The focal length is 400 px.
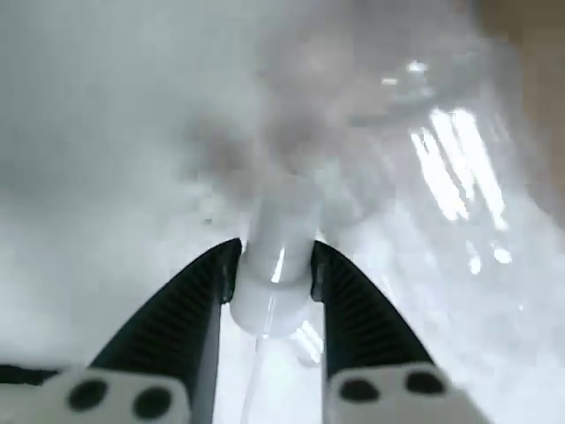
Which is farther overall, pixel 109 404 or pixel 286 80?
pixel 286 80

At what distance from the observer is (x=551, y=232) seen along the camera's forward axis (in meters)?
0.151

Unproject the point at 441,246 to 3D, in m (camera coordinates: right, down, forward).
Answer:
(0.059, 0.013, 0.156)

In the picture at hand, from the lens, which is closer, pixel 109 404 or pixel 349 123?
pixel 109 404

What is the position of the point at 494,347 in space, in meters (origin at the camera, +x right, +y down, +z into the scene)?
(0.092, 0.061, 0.180)

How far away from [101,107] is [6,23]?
1.44 inches

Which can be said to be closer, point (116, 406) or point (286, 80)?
point (116, 406)

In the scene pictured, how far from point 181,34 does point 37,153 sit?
69 mm

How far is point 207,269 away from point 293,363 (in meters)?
0.099

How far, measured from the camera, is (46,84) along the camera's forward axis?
0.429ft

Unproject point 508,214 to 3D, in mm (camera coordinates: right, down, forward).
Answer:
(81, 1, 148)

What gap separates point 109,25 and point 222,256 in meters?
0.079

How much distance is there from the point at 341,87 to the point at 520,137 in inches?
2.48

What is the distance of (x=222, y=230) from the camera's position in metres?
0.156

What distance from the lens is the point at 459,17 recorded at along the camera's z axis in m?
0.118

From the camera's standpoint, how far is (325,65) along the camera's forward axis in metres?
0.126

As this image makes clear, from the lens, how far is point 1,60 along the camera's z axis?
0.128 metres

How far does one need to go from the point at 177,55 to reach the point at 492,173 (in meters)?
0.113

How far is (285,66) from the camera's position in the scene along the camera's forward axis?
0.127 meters

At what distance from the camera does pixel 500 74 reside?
0.412 ft

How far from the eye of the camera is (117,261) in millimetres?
164
